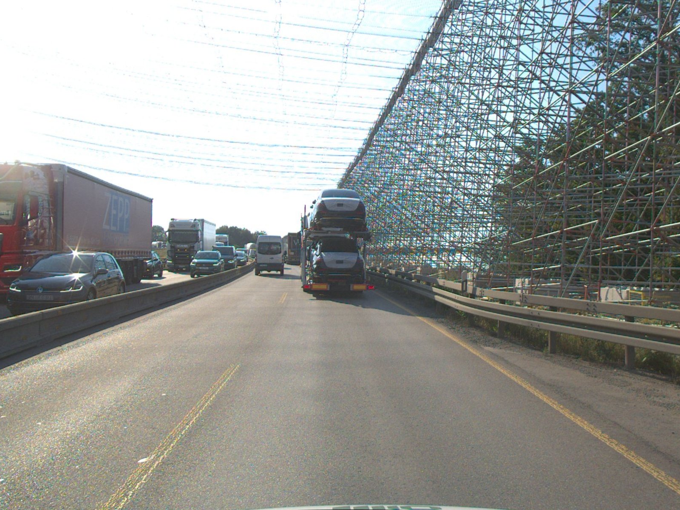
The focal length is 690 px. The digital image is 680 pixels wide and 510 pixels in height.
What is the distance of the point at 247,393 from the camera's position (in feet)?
25.3

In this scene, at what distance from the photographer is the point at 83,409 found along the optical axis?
6.64 metres

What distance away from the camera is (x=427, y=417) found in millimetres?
6551

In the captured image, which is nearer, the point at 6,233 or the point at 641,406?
the point at 641,406

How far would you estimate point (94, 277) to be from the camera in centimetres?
1635

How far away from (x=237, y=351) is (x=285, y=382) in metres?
2.64

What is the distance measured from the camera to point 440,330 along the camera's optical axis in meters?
14.2

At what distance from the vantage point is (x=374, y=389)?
26.0 ft

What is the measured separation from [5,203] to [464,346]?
1597 centimetres

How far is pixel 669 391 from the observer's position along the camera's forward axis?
788cm

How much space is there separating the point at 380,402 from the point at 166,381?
2758 millimetres

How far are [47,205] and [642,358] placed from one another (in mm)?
17180

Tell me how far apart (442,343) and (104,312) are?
725cm

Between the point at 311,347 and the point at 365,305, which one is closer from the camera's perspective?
the point at 311,347

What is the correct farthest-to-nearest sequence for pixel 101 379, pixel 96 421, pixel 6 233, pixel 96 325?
pixel 6 233
pixel 96 325
pixel 101 379
pixel 96 421

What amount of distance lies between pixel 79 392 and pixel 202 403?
1527 millimetres

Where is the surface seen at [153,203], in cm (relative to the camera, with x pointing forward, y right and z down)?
(3505, -951, -250)

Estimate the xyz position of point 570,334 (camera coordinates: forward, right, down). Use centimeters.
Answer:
(1189, 400, 132)

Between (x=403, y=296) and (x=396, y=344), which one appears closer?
(x=396, y=344)

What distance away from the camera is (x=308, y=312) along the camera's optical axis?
18196 millimetres

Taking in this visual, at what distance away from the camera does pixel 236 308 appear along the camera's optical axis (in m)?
19.0

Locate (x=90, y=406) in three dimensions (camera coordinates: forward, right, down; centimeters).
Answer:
(686, -247, 144)

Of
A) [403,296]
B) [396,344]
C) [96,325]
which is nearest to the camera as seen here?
[396,344]
